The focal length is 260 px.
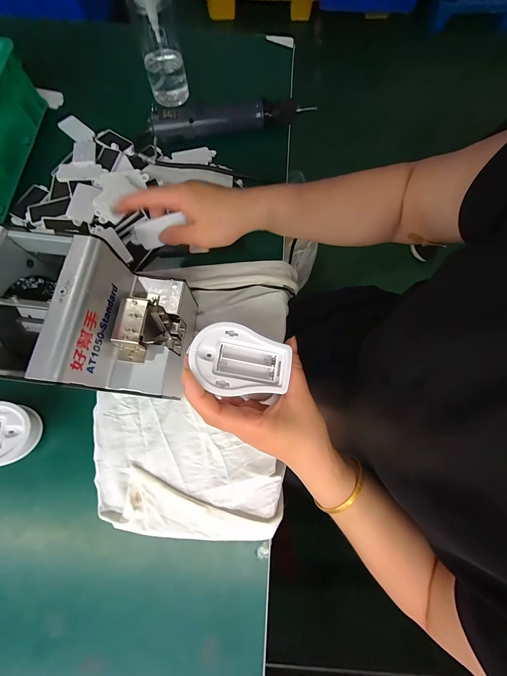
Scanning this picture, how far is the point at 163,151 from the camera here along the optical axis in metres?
0.411

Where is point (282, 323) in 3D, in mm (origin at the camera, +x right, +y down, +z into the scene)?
(40, -20, 355)

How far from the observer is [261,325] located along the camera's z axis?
1.151 feet

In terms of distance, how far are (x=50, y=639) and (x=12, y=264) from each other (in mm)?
468

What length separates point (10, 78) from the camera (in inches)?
14.79

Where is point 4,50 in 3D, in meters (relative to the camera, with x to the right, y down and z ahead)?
(-0.358, -0.413, 0.371)

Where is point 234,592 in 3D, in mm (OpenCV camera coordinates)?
(-32, 413, 419)

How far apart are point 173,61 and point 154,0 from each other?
0.068 meters

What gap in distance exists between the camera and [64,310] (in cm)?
20.2

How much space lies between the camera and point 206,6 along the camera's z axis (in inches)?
53.56

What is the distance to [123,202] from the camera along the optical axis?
270 mm

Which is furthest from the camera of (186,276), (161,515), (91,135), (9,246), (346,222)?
(91,135)

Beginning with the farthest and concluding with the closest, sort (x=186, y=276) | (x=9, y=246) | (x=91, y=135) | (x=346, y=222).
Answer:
(x=91, y=135)
(x=186, y=276)
(x=346, y=222)
(x=9, y=246)

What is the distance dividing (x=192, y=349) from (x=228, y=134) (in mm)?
386

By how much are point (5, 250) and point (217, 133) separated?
344mm

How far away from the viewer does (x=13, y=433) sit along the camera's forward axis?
0.268 metres

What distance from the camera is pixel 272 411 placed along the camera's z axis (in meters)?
0.227

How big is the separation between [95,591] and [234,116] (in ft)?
2.563

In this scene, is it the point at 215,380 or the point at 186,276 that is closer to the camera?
the point at 215,380

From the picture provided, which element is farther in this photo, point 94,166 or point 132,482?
point 94,166

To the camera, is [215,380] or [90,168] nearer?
[215,380]

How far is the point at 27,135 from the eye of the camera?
15.89 inches

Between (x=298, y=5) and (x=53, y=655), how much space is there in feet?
8.169
